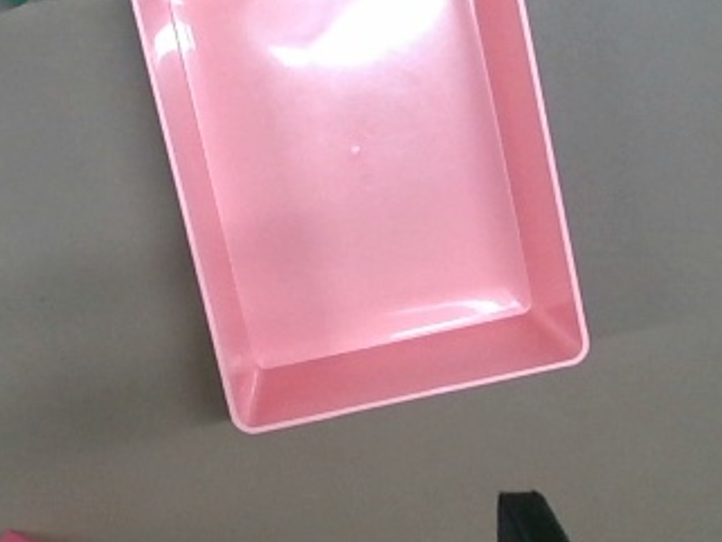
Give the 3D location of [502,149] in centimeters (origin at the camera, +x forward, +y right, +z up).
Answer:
(65.5, 10.5, 9.2)

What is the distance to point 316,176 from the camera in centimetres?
65.2

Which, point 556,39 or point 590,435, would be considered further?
point 590,435

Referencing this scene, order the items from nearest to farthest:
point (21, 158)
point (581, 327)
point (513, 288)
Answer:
point (581, 327) → point (21, 158) → point (513, 288)

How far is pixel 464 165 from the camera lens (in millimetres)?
657

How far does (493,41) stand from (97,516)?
47.8cm

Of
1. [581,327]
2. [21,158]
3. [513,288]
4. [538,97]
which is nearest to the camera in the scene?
[538,97]

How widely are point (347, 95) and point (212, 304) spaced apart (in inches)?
7.32

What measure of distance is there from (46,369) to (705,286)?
0.51 meters

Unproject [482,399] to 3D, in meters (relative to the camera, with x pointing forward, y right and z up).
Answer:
(0.699, 0.093, -0.098)

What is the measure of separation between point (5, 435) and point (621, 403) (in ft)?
1.59

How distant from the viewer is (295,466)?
0.70 meters

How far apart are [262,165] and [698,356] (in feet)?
1.21

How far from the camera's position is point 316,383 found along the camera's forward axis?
2.105 ft

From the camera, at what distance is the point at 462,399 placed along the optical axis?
69.8 cm

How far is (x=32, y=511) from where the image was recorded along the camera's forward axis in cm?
69.6

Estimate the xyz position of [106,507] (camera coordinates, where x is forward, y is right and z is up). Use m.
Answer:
(0.699, -0.203, -0.187)

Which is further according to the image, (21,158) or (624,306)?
(624,306)

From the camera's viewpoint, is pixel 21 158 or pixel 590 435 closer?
pixel 21 158

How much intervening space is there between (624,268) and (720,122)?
13.1 cm

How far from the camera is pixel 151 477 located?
0.70 metres

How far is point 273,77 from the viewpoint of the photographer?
63.4cm

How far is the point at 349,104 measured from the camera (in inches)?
25.29
